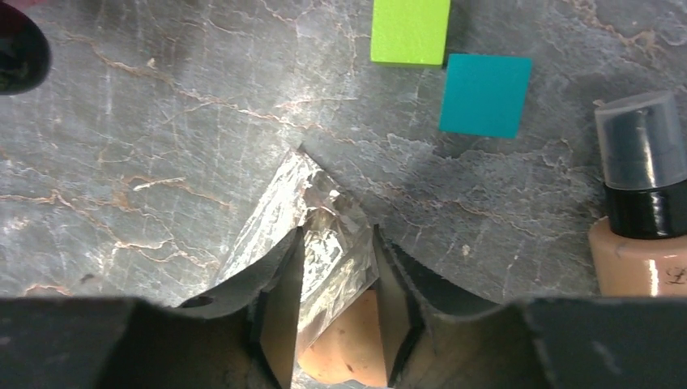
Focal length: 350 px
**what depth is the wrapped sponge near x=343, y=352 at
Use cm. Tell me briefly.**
It's about 14.1 cm away.

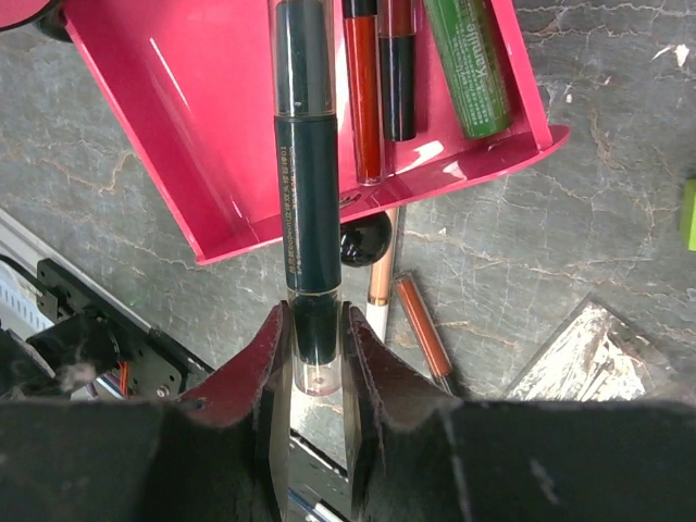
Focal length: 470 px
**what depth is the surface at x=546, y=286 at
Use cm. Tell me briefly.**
It's about 25.3 cm away.

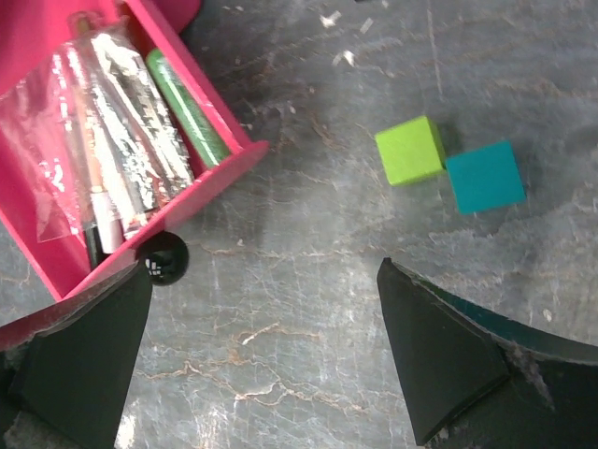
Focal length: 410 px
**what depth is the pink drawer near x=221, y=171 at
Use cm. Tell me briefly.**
It's about 17.8 cm away.

